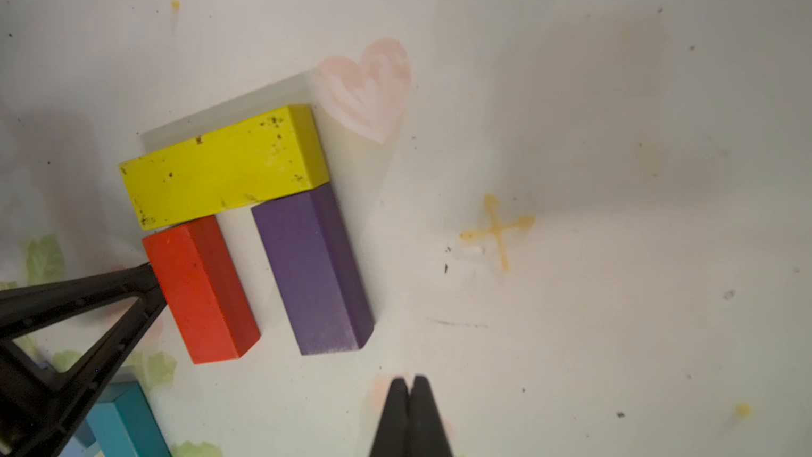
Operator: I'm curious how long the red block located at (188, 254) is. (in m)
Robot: 0.060 metres.
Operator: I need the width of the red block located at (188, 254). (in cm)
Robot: 3.3 centimetres.
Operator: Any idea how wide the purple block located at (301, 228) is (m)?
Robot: 0.032 metres.
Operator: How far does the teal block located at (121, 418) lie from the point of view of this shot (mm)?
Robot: 195 millimetres.
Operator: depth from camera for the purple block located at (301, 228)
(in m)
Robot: 0.134 metres.
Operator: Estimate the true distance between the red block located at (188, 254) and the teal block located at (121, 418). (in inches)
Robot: 4.7 inches.
